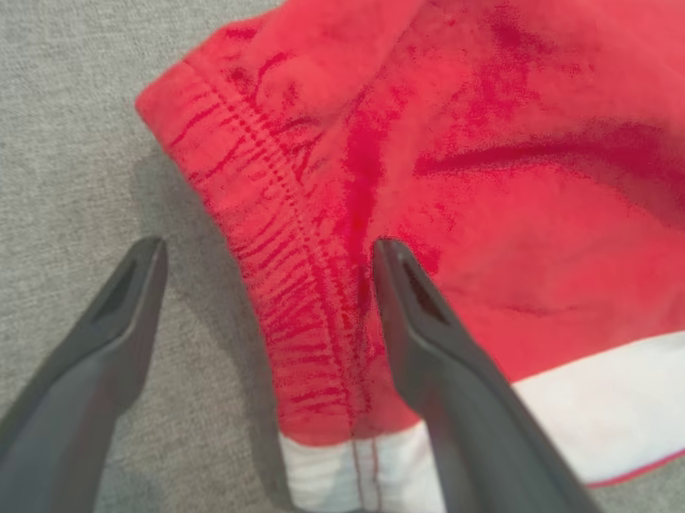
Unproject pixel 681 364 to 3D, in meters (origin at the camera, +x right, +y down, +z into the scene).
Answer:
(0.097, 0.031, 0.166)

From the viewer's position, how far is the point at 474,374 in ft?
0.256

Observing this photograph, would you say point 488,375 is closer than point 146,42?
Yes

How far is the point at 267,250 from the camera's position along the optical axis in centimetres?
9.7

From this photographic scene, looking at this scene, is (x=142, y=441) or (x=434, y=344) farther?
(x=142, y=441)

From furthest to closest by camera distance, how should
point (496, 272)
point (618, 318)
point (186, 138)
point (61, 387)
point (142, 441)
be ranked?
point (618, 318), point (496, 272), point (142, 441), point (186, 138), point (61, 387)

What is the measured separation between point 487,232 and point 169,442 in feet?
0.284

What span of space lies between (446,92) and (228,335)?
0.075m

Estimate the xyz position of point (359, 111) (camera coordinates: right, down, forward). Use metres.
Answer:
(0.004, -0.030, 0.104)

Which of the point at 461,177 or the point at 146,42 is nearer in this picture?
the point at 461,177

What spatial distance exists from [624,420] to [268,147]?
12.0 cm

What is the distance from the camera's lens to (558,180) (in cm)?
13.4

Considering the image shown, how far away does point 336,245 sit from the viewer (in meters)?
0.107

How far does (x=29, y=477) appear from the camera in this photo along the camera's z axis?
57 mm

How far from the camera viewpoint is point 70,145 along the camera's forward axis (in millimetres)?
127

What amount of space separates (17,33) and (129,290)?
0.104m

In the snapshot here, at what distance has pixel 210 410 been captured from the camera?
0.119 meters

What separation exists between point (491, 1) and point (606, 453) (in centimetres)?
11.2

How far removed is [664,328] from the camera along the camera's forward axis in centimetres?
16.5

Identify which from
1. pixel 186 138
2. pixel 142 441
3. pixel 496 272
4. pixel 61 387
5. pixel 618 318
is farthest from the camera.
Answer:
pixel 618 318

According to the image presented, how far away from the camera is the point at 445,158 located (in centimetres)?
11.9

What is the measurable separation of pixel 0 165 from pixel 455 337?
114 mm

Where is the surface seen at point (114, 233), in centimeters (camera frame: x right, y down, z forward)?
(-5.7, -0.6, 12.3)
